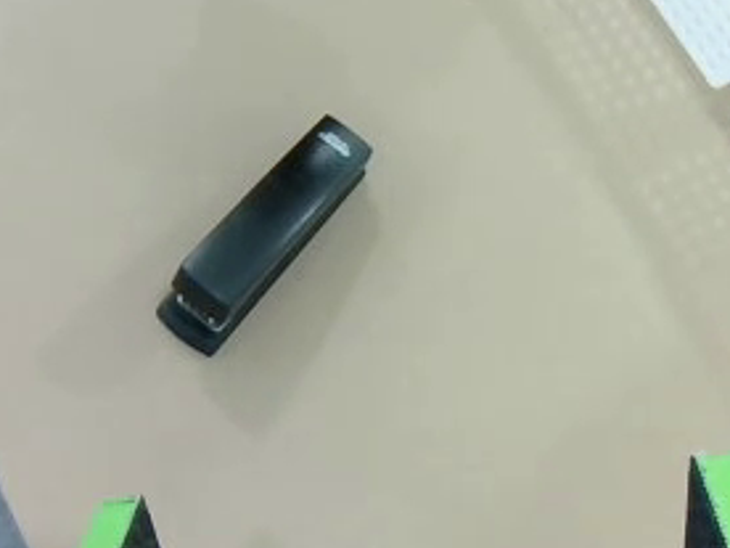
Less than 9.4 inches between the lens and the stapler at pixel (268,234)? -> No.
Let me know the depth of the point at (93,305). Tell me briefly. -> Approximately 16.6 inches.
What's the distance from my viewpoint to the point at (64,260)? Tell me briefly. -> Roughly 16.7 inches.
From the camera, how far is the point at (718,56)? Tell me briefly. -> Its depth is about 20.4 inches.
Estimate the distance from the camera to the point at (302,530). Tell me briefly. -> I'd say 16.2 inches.
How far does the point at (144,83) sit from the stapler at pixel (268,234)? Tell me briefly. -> The distance is about 4.9 inches.
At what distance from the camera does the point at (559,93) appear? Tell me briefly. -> Depth: 20.1 inches.
